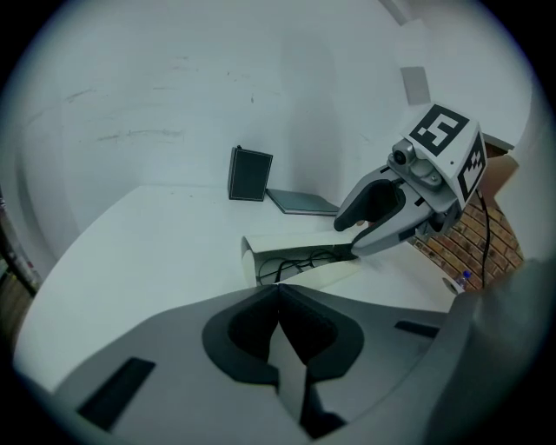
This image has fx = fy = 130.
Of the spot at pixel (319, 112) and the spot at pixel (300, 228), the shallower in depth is the spot at pixel (300, 228).
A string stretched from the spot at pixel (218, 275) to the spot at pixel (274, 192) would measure 31.4cm.
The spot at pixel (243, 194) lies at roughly 31.0cm from the camera.
